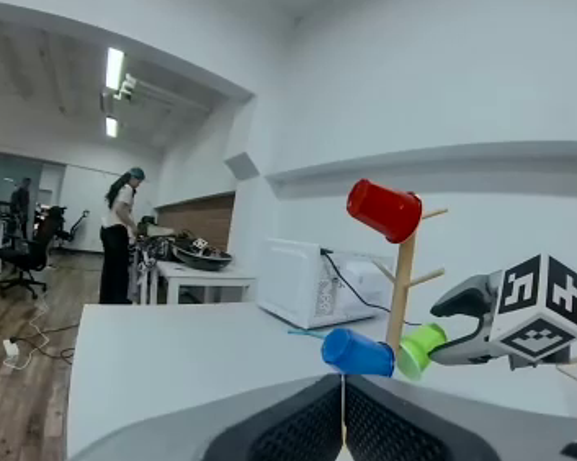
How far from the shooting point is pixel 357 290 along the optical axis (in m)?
0.731

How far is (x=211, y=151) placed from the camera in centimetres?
332.2

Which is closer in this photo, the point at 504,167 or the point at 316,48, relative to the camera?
the point at 504,167

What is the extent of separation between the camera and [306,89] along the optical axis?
172.4 cm

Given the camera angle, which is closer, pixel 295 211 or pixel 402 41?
pixel 402 41

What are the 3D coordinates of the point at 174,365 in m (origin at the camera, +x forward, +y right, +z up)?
(0.417, -0.224, -0.245)

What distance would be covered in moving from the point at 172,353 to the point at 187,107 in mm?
4355

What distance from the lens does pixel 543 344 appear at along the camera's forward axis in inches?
5.29

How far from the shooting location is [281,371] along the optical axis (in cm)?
43.9

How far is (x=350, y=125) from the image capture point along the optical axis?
130.4 cm

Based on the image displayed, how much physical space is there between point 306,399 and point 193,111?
4724mm

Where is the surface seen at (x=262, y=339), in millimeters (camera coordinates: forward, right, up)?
(599, -73, -275)

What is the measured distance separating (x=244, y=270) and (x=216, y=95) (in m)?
3.111

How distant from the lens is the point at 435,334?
1.005 feet

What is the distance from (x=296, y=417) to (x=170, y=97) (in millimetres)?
4299

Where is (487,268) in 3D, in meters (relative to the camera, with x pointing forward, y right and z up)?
(0.745, 0.759, -0.138)

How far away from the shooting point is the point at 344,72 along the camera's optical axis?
4.697 feet

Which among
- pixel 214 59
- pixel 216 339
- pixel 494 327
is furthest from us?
pixel 214 59

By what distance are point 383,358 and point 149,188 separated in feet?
20.420

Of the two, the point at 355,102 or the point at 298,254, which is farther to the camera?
the point at 355,102

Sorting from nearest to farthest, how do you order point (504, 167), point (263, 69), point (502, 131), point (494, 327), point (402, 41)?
point (494, 327) → point (502, 131) → point (504, 167) → point (402, 41) → point (263, 69)

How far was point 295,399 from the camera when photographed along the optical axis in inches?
3.04

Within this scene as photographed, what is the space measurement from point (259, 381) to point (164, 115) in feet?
16.407
